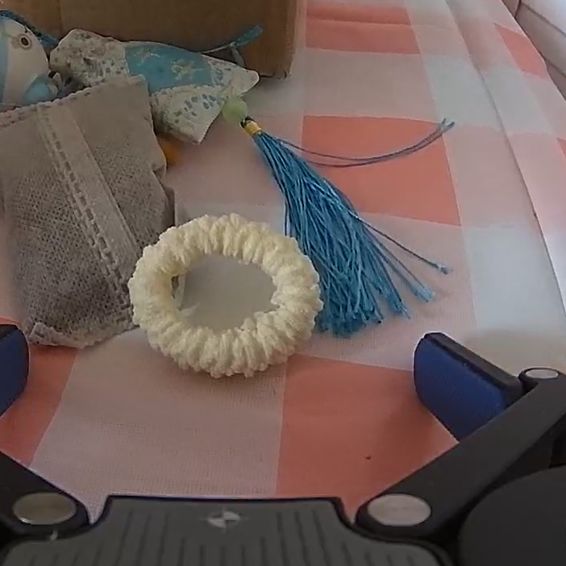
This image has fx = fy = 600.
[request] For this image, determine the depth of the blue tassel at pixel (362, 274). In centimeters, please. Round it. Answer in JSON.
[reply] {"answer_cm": 17}
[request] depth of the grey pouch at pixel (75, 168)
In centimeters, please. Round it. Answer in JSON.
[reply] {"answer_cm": 17}
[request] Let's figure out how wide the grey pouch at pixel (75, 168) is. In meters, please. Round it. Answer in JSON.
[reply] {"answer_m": 0.05}
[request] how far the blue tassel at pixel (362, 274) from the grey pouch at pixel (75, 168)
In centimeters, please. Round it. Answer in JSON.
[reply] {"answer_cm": 9}
